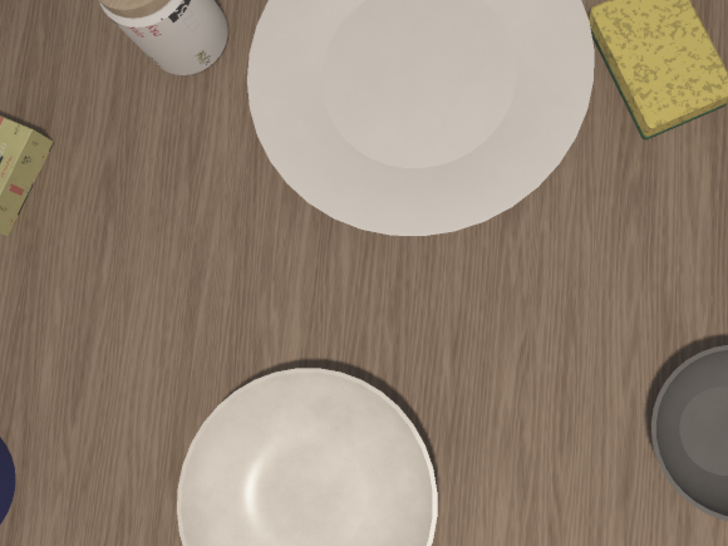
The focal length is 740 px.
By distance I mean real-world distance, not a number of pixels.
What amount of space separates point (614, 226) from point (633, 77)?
106 mm

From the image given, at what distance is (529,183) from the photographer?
52.9cm

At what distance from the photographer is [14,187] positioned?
0.600 meters

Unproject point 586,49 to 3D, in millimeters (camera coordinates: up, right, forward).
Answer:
(163, 163, 539)

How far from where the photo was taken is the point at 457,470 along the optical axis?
51.7cm

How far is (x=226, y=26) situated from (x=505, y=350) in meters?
0.336

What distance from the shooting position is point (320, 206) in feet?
1.816

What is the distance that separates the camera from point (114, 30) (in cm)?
63.2

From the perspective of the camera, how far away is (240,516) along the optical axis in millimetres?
531

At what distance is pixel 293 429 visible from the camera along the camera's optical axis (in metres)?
0.539

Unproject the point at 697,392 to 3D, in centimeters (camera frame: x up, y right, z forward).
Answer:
(-8.2, 22.8, 49.1)

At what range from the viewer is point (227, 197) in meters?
0.587

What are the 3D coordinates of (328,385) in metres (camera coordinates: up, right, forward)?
(-0.079, -0.025, 0.520)

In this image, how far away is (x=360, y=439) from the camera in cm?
52.8

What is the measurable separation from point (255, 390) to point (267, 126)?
201 millimetres
